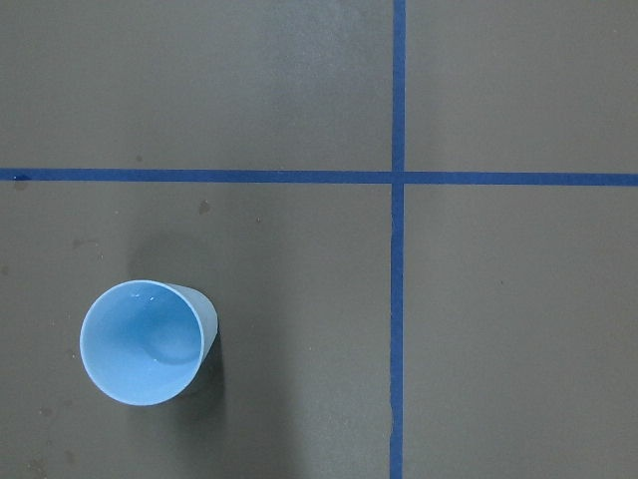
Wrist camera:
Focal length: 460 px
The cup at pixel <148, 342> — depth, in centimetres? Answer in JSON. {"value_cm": 35.7}
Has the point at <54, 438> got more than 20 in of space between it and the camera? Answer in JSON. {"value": false}
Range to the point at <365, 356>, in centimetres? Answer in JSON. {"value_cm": 36.4}
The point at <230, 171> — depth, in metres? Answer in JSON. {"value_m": 0.368}
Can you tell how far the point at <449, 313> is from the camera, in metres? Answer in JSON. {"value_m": 0.364}
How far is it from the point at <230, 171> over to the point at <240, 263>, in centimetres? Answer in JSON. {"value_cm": 7.5}
